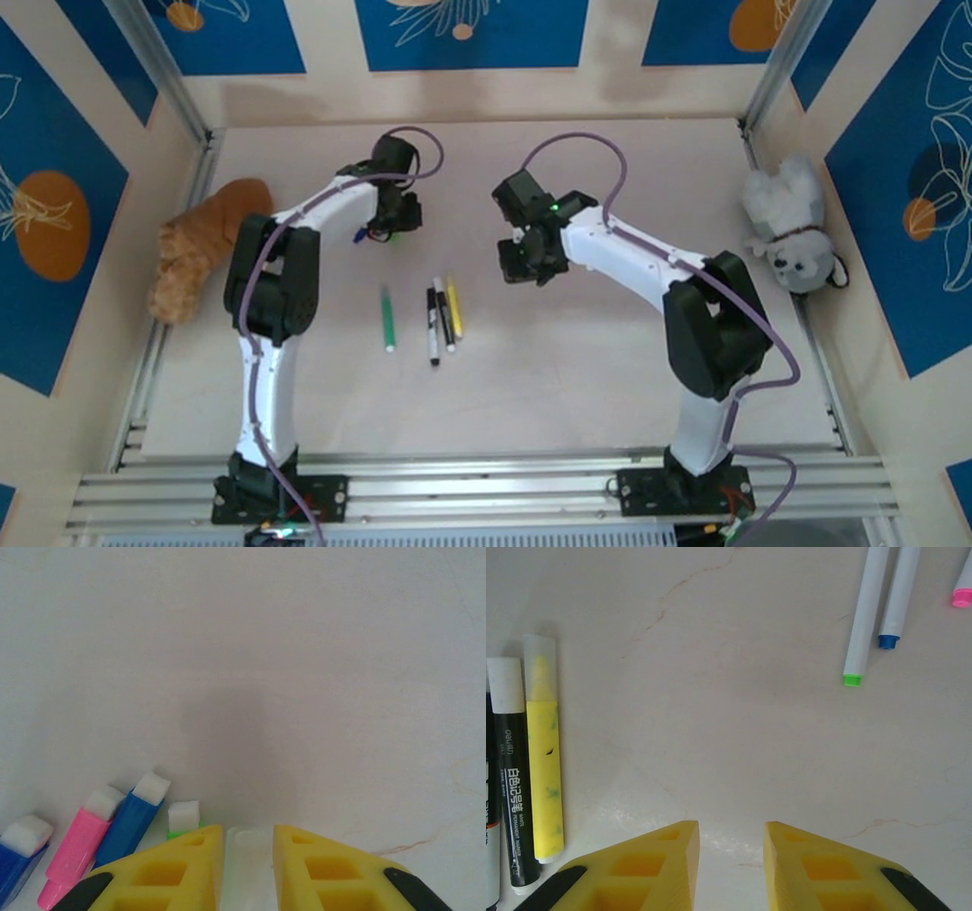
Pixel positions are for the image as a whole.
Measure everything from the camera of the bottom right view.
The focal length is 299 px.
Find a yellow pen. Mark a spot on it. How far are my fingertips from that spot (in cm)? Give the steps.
Where the fingertips would meet: pixel (731, 835), depth ≈ 9.4 cm
Yellow pen: pixel (543, 767), depth ≈ 16.8 cm
Forward = object depth − fingertip depth = 16.8 − 9.4 = 7.4 cm
Right of the fingertips ≈ -10.6 cm
Down from the fingertips ≈ -1.2 cm
Straight-line distance = √(forward² + right² + down²) = √(7.4² + (-10.6)² + (-1.2)²) = 13.0 cm
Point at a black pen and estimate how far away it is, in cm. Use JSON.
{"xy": [515, 789], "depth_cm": 17.1}
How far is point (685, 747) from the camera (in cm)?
16.9
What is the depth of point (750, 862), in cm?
17.5
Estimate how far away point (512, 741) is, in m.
0.167
